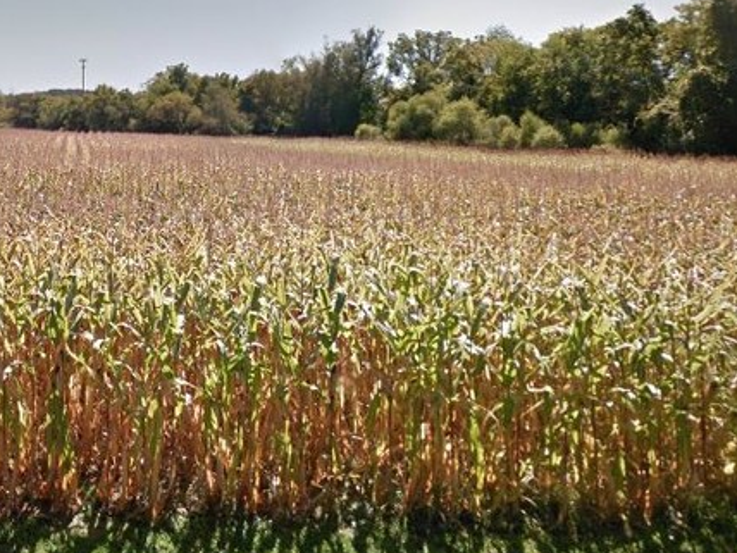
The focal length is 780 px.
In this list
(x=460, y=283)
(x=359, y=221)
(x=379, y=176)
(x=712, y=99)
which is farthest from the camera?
(x=712, y=99)

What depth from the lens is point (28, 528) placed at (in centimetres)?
360

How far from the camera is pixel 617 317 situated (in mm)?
4001

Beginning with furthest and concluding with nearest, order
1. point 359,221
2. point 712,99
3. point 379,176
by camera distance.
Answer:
point 712,99, point 379,176, point 359,221

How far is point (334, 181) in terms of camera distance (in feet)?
60.2

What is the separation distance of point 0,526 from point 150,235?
4958 mm

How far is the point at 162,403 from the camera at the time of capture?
3.71 meters

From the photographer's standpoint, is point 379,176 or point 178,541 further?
point 379,176

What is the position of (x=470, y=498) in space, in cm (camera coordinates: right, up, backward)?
(51, -110, -386)

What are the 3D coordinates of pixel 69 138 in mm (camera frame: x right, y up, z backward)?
(-14168, 6527, -36364)

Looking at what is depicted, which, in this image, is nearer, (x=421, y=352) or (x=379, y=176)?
(x=421, y=352)

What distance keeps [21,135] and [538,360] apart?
41.5m

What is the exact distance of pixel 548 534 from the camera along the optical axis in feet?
12.3

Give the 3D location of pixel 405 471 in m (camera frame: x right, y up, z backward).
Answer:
(0.19, -1.00, -4.00)

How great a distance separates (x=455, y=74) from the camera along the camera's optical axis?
74.0 meters

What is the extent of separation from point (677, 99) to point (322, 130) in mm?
43513

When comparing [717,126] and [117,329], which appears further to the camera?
[717,126]

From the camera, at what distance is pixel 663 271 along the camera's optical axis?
6.19 m

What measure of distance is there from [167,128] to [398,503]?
217 ft

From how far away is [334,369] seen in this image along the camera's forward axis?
3927 mm

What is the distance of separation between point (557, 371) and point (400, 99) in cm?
7220

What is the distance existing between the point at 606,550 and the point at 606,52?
5399cm

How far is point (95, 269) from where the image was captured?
15.3ft
